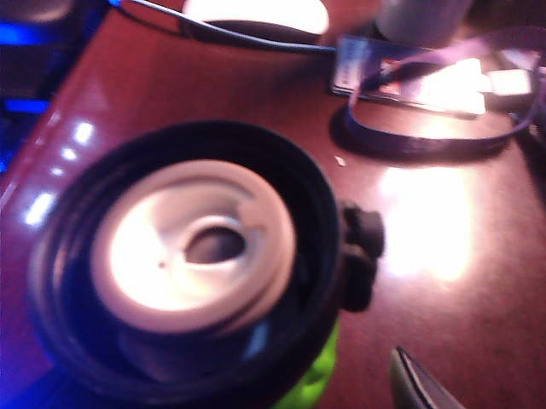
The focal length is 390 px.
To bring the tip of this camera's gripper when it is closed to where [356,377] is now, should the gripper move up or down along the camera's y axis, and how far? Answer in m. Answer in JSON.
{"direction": "down", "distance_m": 0.038}

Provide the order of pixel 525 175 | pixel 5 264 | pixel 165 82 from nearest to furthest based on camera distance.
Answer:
1. pixel 5 264
2. pixel 525 175
3. pixel 165 82

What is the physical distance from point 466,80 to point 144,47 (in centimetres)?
23.6

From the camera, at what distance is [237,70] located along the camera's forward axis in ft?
0.92

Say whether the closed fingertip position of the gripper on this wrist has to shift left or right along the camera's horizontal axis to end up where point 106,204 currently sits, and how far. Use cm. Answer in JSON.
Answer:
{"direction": "left", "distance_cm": 2.9}

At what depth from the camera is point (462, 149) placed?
245 mm

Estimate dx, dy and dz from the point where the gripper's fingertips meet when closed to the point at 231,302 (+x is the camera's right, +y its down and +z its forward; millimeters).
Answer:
(1, -19, -27)

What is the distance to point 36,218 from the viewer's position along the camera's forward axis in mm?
200

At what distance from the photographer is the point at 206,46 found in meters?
0.29

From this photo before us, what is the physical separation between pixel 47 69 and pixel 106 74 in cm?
48.7

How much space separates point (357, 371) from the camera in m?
0.17

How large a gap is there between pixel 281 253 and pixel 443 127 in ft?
0.74

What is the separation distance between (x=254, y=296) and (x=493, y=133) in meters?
0.25

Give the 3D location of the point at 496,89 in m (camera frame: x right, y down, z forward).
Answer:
(0.153, -0.080, 0.274)

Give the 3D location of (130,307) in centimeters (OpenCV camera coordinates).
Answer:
(-2.6, 1.9, 7.0)

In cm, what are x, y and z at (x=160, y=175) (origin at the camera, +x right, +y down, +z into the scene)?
(-2.6, -0.6, 8.5)

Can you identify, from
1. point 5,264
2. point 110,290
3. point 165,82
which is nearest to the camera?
point 110,290

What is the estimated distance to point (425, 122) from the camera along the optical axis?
0.862ft

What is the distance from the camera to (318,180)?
0.08 metres

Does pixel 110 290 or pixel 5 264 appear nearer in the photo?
pixel 110 290

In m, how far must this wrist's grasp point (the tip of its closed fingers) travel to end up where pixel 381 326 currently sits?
0.10

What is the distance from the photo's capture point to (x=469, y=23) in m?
0.32

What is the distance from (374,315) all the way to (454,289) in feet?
0.15

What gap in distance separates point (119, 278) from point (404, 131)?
0.737 feet

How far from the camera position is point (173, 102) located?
0.26m

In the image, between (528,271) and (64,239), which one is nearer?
(64,239)
